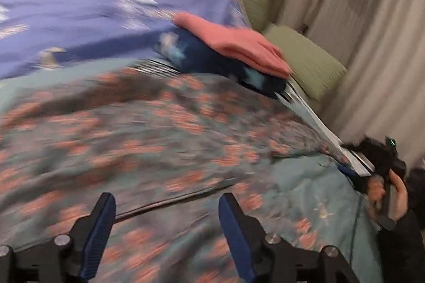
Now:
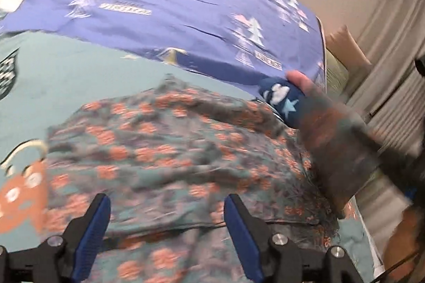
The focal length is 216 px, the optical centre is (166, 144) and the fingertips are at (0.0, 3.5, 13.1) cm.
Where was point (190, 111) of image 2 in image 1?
[41, 118]
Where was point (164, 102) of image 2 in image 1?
[12, 122]
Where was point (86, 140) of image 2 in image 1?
out of view
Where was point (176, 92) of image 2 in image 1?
[23, 106]
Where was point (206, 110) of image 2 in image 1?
[56, 108]
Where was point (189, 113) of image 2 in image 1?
[40, 120]
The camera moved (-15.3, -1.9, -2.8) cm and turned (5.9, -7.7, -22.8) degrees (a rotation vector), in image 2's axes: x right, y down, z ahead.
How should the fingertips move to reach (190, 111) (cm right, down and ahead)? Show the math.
In image 1: (41, 118)
Lens distortion: too large to triangulate
Estimated depth ~ 31.0 cm
Right of the camera = (x - centre x) * depth / focal length = (190 - 166) * 31.0 / 216 = 3.4 cm
Down from the camera = (y - centre y) * depth / focal length = (111 - 144) * 31.0 / 216 = -4.7 cm
Offset = (right, down, depth) - fingertips = (3.4, -4.7, 31.0) - (0.0, 3.5, 13.1) = (3.4, -8.2, 17.9) cm
Would closing now pinch that exact spot? no
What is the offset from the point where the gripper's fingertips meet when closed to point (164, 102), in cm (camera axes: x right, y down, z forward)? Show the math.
In image 1: (12, 122)
Lens distortion: too large to triangulate
Estimated depth ~ 29.9 cm
Right of the camera = (x - centre x) * depth / focal length = (164 - 166) * 29.9 / 216 = -0.3 cm
Down from the camera = (y - centre y) * depth / focal length = (102 - 144) * 29.9 / 216 = -5.8 cm
Offset = (right, down, depth) - fingertips = (-0.3, -5.8, 29.9) - (0.0, 3.5, 13.1) = (-0.3, -9.3, 16.8) cm
Would closing now pinch that exact spot? no
